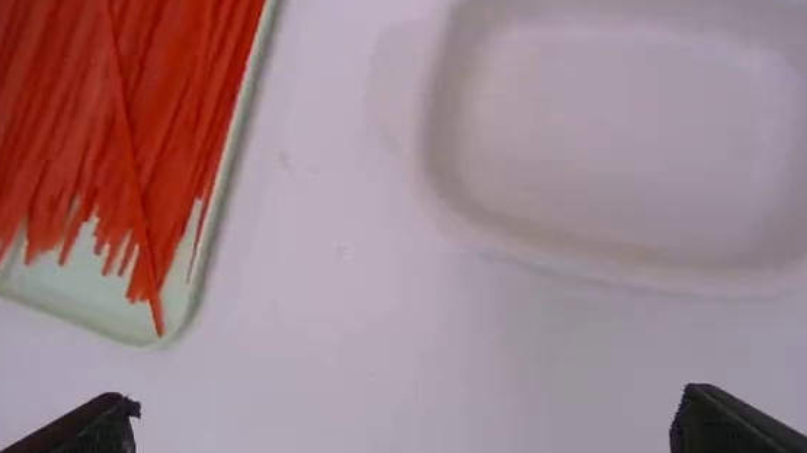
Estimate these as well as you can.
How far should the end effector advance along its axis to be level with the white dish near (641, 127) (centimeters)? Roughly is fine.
20 cm
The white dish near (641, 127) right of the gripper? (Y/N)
Y
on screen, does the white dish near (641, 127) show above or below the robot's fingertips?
above
